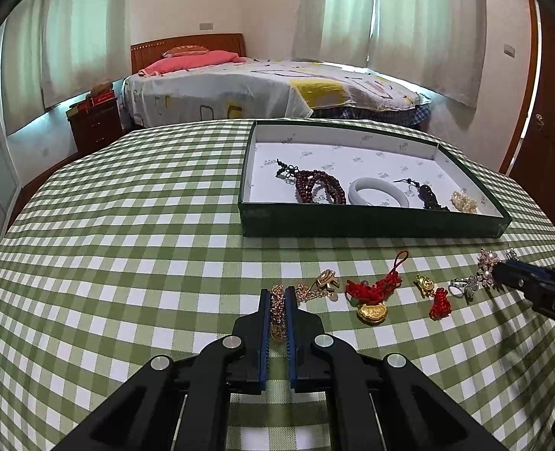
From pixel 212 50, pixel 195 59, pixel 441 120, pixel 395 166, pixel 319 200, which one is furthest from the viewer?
pixel 212 50

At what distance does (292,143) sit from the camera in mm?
342

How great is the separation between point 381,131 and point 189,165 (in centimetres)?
29.9

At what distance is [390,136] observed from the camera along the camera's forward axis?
33.8cm

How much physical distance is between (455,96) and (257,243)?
5.895 ft

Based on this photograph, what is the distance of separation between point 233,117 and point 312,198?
59.4 cm

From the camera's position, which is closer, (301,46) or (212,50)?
(301,46)

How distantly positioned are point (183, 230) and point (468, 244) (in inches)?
11.72

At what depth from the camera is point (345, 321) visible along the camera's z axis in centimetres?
13.9

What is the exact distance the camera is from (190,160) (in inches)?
11.87

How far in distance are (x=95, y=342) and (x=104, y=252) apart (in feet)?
0.293

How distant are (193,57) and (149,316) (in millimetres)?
2250

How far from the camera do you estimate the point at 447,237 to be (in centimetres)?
20.3

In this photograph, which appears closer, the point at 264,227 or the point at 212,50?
the point at 264,227

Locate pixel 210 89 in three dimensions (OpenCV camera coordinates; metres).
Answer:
(-0.241, -0.496, 0.720)

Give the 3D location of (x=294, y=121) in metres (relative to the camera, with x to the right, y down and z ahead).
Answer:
(0.025, -0.156, 0.327)

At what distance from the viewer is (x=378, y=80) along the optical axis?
46.16 inches

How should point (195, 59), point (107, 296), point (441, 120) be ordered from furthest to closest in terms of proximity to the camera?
1. point (195, 59)
2. point (441, 120)
3. point (107, 296)

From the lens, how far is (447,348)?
0.382 feet

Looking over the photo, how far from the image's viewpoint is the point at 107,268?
15.9cm

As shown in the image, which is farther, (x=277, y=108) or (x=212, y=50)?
(x=212, y=50)

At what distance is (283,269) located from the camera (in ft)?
0.560

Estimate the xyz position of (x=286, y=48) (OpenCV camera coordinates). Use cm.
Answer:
(8.9, -184.9, 192.5)
